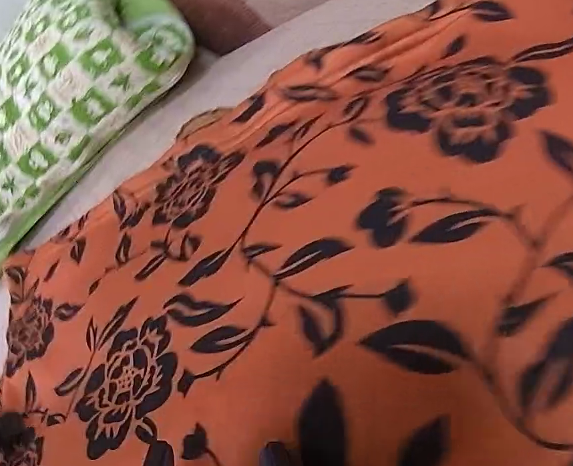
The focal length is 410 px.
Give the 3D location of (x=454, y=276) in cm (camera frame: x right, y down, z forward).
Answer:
(5.4, 1.1, 12.5)

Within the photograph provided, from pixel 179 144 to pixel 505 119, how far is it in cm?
22.1

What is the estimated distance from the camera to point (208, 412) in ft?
0.466

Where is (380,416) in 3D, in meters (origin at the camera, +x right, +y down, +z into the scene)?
(0.029, 0.051, 0.110)

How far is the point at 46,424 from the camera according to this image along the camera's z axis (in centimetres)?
19.9

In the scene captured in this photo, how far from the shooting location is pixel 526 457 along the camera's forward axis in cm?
8.5

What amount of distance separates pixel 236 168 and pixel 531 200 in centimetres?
16.1

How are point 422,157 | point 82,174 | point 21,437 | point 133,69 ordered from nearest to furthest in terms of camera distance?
point 422,157, point 21,437, point 133,69, point 82,174

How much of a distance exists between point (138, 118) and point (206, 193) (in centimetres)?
29.2

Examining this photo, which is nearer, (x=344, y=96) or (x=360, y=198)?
(x=360, y=198)

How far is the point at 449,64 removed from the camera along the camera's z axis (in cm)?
19.4

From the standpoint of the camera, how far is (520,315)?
107 mm

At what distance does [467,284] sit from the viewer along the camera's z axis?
12.1cm

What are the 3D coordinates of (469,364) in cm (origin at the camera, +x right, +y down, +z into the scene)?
(5.4, 3.4, 10.7)

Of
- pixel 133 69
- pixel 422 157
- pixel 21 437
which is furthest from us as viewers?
pixel 133 69

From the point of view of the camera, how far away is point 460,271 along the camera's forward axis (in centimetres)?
12.5

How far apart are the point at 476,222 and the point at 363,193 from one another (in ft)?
0.164

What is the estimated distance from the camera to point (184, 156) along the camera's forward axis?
282 mm

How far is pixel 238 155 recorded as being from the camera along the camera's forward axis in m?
0.248

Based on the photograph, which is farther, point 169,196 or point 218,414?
point 169,196

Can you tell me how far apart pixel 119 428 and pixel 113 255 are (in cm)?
12.7

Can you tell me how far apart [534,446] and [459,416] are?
2.5cm
